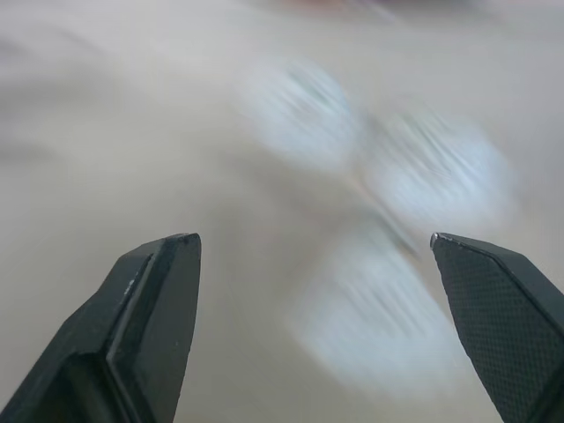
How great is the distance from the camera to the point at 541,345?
0.198ft

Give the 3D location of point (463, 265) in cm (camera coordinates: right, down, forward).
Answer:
(4.5, 1.4, 8.6)

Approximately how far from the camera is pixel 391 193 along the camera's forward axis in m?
0.214

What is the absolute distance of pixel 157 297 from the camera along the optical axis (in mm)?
65

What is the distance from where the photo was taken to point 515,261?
73 millimetres

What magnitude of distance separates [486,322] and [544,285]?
0.049ft

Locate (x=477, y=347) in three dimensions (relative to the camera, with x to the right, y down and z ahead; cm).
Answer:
(4.5, 3.2, 7.9)

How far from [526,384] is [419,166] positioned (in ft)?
0.585

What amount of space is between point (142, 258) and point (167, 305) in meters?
0.011

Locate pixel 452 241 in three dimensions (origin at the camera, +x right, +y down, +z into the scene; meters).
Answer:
(0.045, 0.008, 0.091)

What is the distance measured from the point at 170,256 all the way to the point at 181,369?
2.5 centimetres

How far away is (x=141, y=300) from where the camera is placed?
0.062 m

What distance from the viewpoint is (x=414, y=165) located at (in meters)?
0.226

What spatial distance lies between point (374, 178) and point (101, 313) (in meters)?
0.190

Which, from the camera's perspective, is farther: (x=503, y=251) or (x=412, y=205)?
(x=412, y=205)

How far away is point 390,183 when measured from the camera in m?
0.219

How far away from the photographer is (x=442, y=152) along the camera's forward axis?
0.231 meters

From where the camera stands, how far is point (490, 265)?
0.074 m

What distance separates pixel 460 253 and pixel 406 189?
135mm

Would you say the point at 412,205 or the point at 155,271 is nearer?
the point at 155,271

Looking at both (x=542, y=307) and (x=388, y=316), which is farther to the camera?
(x=388, y=316)
